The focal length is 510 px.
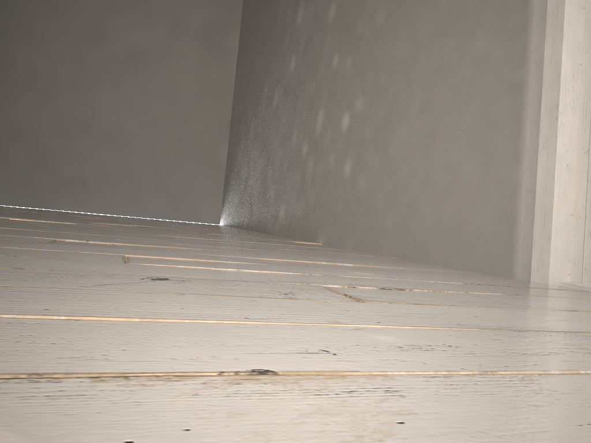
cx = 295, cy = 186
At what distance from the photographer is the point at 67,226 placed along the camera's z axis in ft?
6.68

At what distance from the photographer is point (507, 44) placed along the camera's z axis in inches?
59.9

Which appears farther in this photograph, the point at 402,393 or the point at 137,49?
the point at 137,49

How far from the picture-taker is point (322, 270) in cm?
111

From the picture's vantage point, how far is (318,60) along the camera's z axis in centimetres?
310

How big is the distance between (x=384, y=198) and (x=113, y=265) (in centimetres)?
144

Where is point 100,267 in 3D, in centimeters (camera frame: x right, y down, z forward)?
(-31, 13, 80)

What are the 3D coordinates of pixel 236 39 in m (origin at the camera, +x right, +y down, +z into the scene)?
(-0.65, -1.65, 5.71)

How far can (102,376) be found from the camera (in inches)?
11.6

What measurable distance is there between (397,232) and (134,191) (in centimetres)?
389

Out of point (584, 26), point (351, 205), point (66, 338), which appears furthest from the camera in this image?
point (351, 205)

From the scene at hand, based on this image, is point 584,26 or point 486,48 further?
point 486,48

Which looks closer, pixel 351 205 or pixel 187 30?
pixel 351 205

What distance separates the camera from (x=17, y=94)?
16.3 feet

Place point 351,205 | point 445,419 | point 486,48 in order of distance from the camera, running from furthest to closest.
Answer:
point 351,205
point 486,48
point 445,419

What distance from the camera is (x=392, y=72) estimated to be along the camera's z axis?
86.1 inches

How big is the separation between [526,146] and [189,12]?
4.85 m

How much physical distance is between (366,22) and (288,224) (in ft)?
4.53

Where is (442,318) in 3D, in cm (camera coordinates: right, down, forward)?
(18, 16, 63)

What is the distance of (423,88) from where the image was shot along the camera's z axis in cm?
193

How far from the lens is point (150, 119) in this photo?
5.37 meters

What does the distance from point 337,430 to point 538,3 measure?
4.93 ft

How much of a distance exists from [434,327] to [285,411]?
13.0 inches
